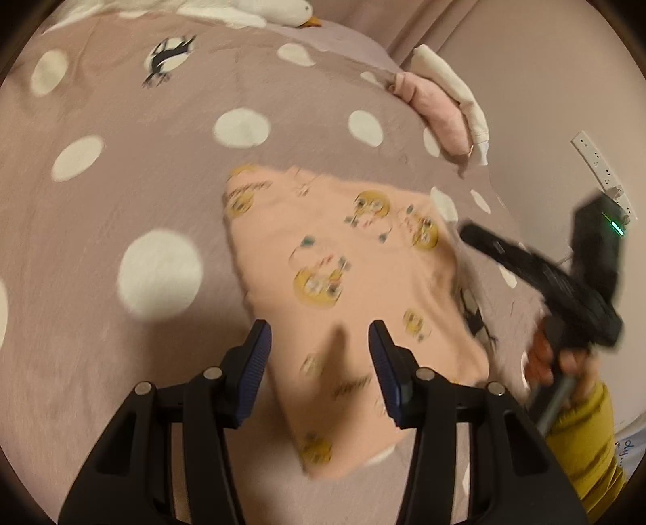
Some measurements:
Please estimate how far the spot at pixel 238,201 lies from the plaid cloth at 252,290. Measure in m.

No plaid cloth in this image.

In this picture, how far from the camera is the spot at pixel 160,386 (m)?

0.109 m.

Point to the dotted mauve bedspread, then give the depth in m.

141,182, 0.161 m

